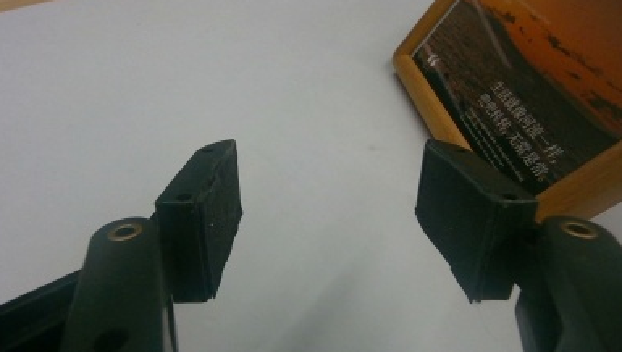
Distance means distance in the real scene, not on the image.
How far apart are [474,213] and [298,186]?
119 millimetres

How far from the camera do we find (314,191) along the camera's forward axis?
19.0 centimetres

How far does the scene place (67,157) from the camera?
0.612 feet

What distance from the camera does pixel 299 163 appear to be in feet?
0.665

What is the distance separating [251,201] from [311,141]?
0.192 ft

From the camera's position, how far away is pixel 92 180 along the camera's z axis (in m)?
0.179

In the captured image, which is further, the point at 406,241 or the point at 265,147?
the point at 265,147

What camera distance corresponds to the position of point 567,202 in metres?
0.166

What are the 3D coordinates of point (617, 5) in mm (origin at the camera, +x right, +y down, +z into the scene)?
(139, -77, 161)

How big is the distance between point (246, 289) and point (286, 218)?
0.136 feet

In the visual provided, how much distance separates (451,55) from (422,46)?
28 millimetres

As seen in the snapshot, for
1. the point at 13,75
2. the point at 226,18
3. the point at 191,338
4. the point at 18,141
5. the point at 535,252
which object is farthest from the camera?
the point at 226,18

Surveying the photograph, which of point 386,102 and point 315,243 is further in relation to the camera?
point 386,102

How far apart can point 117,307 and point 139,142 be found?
0.167 m

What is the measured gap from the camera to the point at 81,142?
195 mm

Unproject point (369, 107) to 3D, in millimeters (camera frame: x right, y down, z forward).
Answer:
(41, -48, 248)

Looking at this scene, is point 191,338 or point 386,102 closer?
point 191,338

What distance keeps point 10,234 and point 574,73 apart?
0.272 meters

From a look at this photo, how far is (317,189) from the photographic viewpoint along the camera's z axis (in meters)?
0.191

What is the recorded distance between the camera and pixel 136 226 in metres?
0.072

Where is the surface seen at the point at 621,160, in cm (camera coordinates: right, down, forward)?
(13.3, -0.7, 15.0)

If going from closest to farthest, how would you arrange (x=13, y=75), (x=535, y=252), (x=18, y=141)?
(x=535, y=252), (x=18, y=141), (x=13, y=75)

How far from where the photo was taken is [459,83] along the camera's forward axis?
0.220 meters
